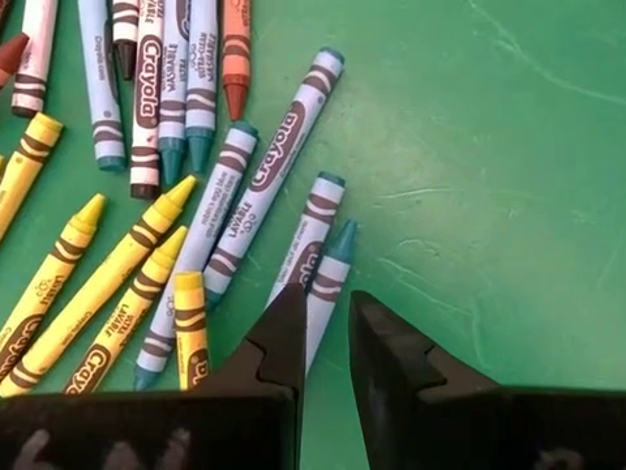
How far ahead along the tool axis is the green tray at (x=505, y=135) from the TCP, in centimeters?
approx. 2.4 centimeters
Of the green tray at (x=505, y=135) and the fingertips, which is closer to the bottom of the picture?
the fingertips
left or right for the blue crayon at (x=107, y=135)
left
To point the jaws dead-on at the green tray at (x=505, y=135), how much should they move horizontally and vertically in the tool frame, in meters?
right: 0.050 meters and up: 0.041 meters
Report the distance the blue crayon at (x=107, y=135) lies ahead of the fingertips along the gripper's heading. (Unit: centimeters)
approx. 3.7 centimeters
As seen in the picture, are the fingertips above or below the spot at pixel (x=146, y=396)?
above
